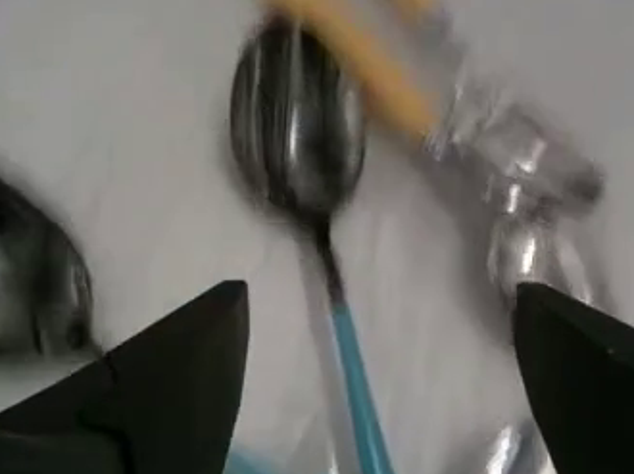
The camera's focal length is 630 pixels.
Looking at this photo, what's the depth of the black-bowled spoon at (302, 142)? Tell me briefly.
That's 7.0 inches.
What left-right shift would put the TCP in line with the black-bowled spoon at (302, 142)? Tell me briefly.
0.7 inches left, more or less.
